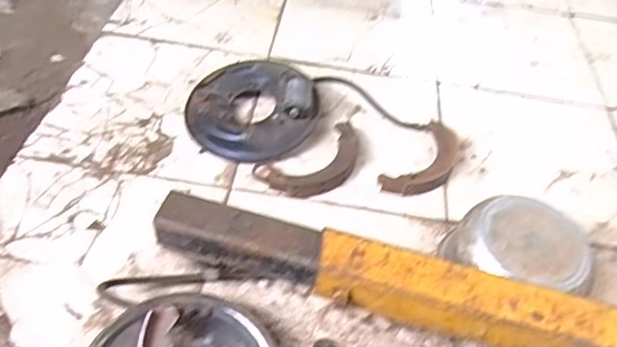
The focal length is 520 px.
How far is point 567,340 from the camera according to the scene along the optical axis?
0.655 metres

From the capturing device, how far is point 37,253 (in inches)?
33.56

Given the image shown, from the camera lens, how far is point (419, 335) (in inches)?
32.05

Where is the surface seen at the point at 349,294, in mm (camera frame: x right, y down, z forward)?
(54, 161, 695)

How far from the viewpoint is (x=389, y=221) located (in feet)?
3.097

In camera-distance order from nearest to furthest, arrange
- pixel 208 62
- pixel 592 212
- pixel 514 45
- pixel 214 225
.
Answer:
pixel 214 225 < pixel 592 212 < pixel 208 62 < pixel 514 45

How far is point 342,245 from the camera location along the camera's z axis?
2.327ft

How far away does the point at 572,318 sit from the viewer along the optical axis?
66.7cm

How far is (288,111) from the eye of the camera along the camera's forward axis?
101.7cm

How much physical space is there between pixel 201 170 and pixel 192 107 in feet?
0.512

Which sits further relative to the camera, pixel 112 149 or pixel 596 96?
pixel 596 96

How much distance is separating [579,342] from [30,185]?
886 millimetres

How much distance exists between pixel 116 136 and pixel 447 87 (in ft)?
2.389

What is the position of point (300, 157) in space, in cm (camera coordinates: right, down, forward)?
(-1.6, -3.2, 101.0)

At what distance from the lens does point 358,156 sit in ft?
3.349

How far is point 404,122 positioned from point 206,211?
544mm

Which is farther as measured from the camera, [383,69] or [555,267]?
[383,69]

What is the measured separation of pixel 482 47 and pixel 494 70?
96 mm

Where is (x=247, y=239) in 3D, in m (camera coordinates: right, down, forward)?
(-0.083, 0.088, 0.705)

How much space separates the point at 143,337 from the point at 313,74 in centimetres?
71.2

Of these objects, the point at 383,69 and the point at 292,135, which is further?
the point at 383,69

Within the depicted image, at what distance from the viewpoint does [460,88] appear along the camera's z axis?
1.199 m

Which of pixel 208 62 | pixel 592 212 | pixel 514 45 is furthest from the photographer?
pixel 514 45
